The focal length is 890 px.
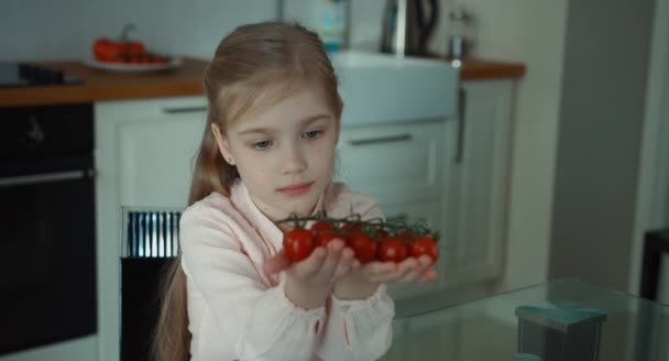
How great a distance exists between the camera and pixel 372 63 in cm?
313

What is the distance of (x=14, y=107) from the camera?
207 centimetres

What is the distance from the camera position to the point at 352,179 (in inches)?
106

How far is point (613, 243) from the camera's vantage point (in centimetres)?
311

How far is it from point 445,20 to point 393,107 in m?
0.75

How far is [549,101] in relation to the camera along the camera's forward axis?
2.84 meters

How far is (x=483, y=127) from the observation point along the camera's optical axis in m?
2.94

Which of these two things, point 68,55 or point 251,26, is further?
point 68,55

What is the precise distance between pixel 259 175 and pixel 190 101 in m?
1.32

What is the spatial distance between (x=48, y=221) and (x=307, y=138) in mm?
1324

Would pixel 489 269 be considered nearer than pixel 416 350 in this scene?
No

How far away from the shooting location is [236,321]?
1057 mm

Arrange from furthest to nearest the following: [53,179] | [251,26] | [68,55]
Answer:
[68,55]
[53,179]
[251,26]

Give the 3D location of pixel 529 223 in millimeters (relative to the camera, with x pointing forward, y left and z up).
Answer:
(2992, -658, -146)

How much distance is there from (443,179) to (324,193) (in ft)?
5.42

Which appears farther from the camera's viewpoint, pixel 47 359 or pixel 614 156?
pixel 614 156

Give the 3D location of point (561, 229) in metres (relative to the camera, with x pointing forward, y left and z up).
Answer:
(2.94, -0.75, -0.16)

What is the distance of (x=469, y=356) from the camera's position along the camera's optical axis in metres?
1.19

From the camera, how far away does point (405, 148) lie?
109 inches

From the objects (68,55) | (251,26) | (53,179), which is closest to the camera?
(251,26)

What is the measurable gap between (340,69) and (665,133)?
1.23 meters

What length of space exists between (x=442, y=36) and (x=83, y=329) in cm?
172

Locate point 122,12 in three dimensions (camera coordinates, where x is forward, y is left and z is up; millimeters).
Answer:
(2764, 659, 522)
